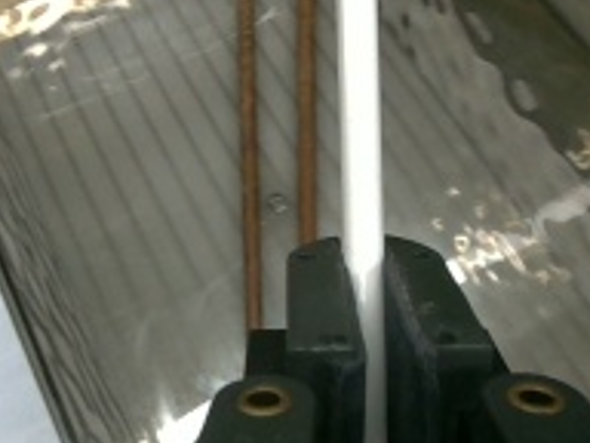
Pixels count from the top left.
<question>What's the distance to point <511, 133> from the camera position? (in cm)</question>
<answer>Approximately 21.8 cm.</answer>
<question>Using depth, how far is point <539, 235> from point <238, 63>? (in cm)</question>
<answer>Around 12.6 cm.</answer>
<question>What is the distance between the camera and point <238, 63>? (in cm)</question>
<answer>25.5 cm, roughly.</answer>
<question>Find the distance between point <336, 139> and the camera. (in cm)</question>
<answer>I'd say 24.1 cm.</answer>
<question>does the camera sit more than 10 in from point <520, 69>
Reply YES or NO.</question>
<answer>NO.</answer>
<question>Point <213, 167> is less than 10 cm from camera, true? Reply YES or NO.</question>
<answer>NO.</answer>
